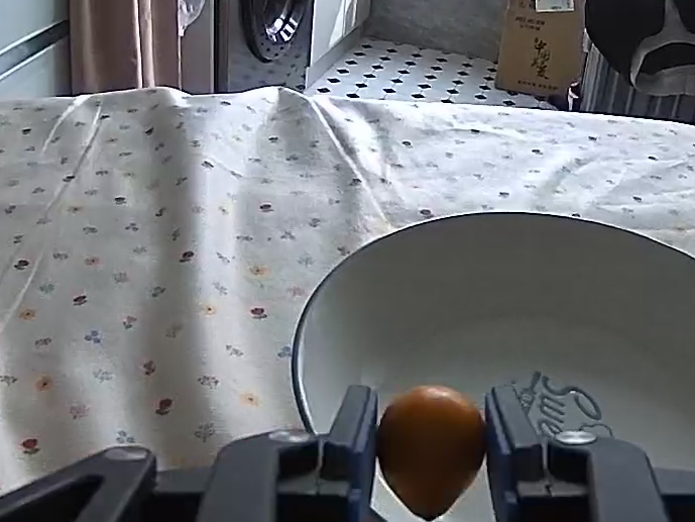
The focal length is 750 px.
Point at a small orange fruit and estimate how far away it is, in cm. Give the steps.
Position in the image: (434, 433)
Opposite edges: (391, 488), (468, 398)
Size in the image = √((468 - 391)² + (488 - 398)²) = 118 px
Real size ≈ 2.1 cm
Distance from the camera = focal length × real size / size in the image = 750 × 2.1 / 118 = 13.3 cm
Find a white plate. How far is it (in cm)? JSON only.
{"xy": [647, 337], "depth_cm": 32.5}
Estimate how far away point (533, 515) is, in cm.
9.6
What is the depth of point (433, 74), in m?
2.61
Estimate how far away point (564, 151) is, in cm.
51.6
